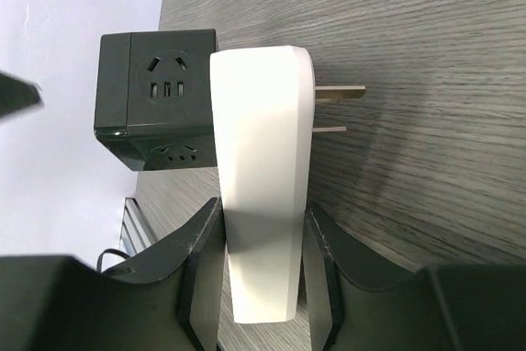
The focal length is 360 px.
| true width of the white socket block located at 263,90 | 3.0 cm |
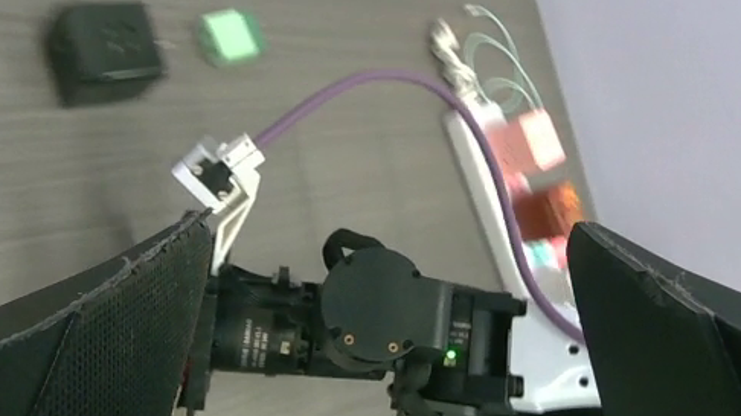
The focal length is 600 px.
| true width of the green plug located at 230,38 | 5.2 cm |
